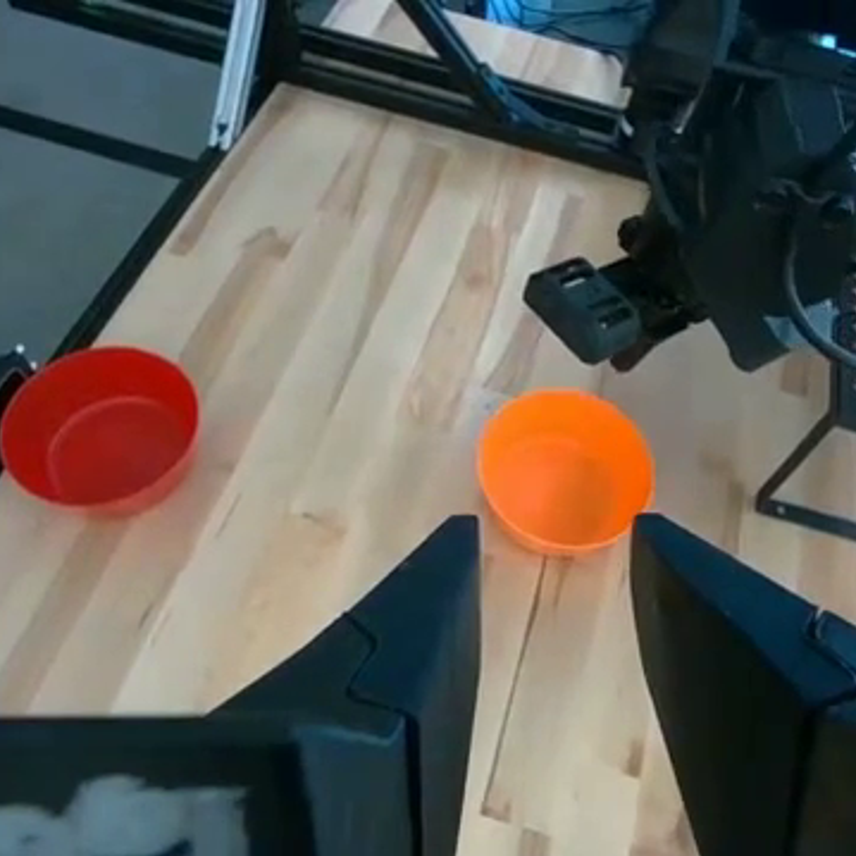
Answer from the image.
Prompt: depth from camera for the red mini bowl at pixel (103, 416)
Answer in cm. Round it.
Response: The red mini bowl at pixel (103, 416) lies at roughly 53 centimeters from the camera.

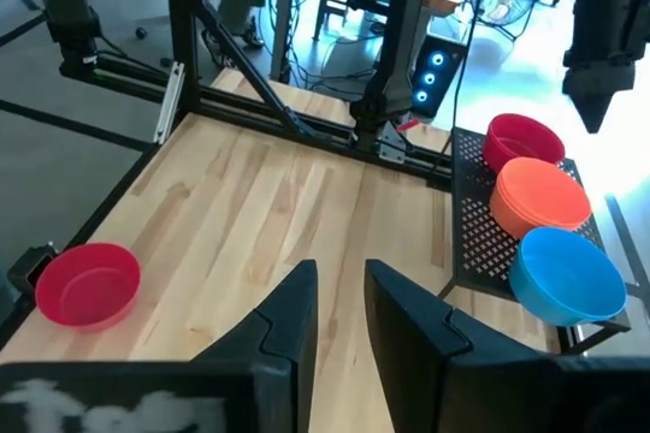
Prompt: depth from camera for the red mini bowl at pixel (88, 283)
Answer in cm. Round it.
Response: The red mini bowl at pixel (88, 283) lies at roughly 52 centimeters from the camera.

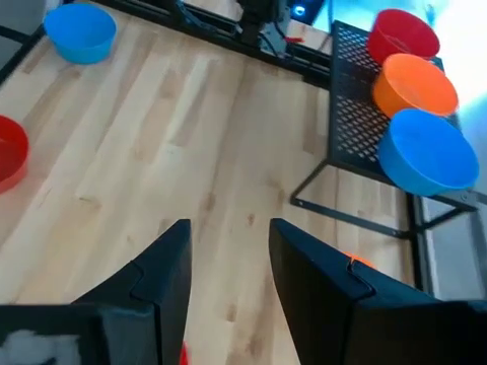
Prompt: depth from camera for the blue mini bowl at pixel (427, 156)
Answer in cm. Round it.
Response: The blue mini bowl at pixel (427, 156) lies at roughly 44 centimeters from the camera.

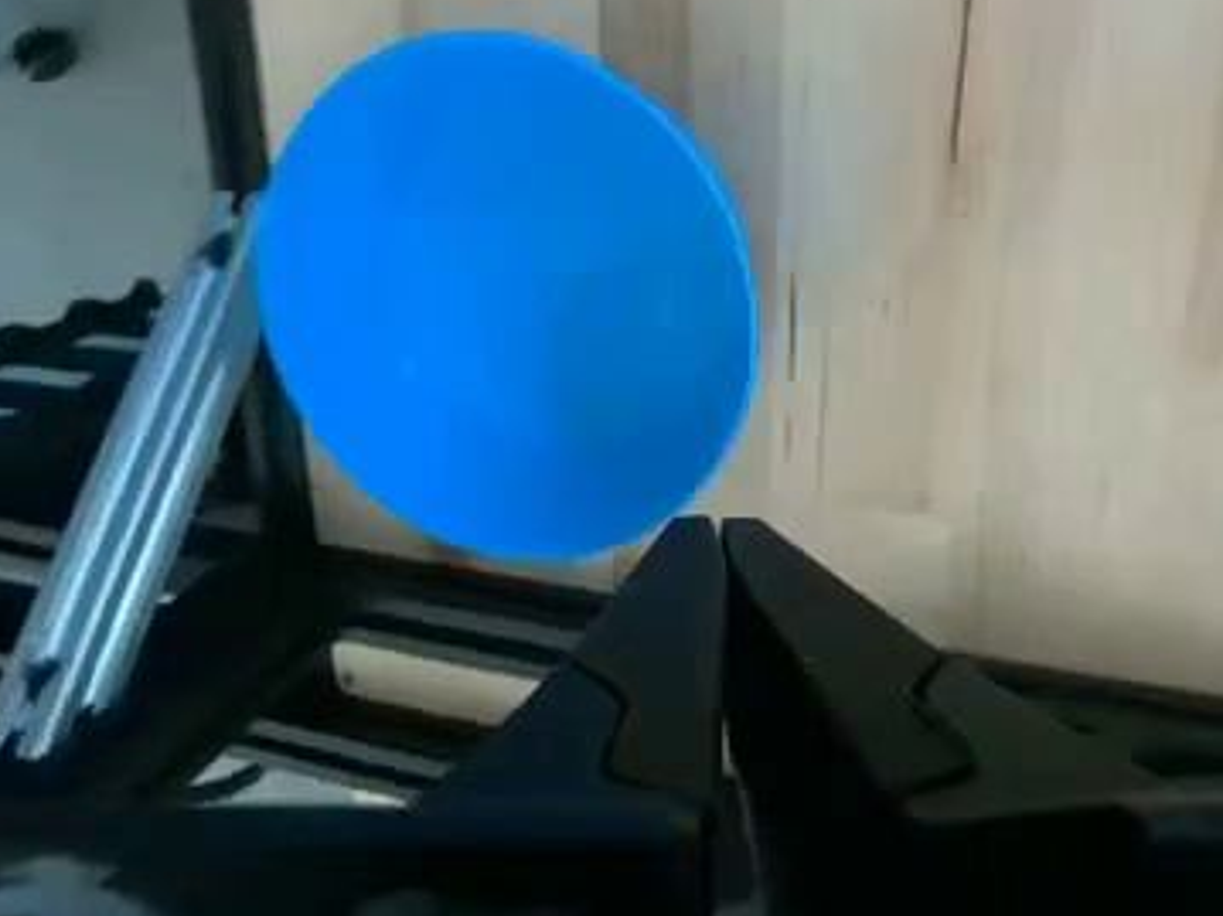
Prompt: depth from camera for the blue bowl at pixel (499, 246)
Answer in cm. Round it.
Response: The blue bowl at pixel (499, 246) lies at roughly 27 centimeters from the camera.

